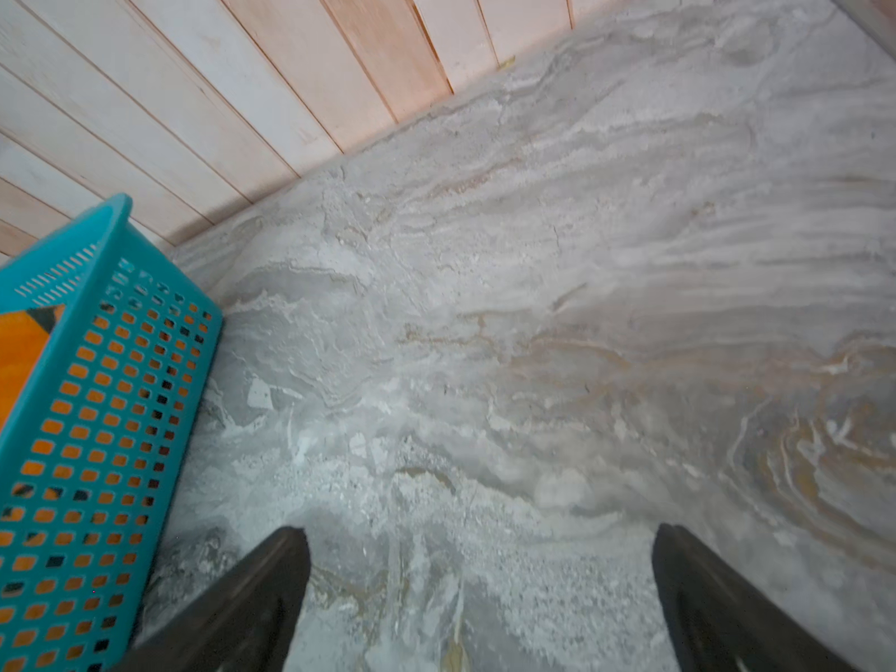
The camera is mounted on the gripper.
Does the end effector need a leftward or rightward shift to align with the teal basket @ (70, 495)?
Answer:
Left
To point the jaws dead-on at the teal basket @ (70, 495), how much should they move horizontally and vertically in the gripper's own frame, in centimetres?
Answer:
25.3 cm left / 9.5 cm down
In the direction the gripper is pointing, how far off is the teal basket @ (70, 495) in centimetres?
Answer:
9.6 cm
